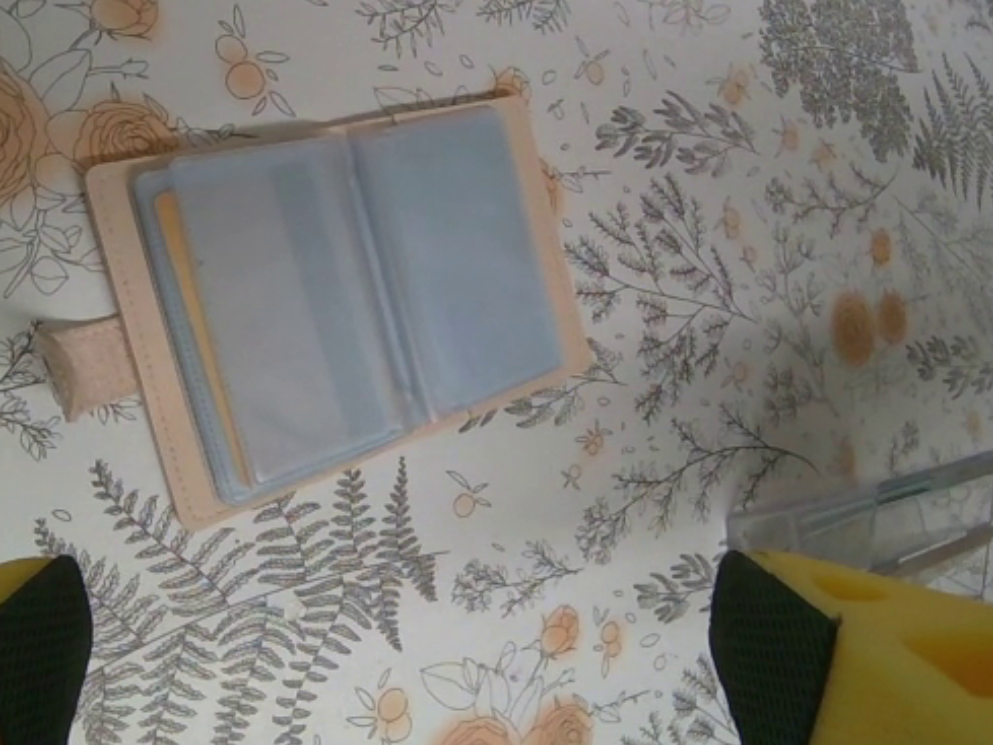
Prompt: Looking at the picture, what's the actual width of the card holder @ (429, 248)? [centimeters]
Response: Approximately 10.6 centimeters.

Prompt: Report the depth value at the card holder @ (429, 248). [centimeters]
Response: Approximately 26.0 centimeters.

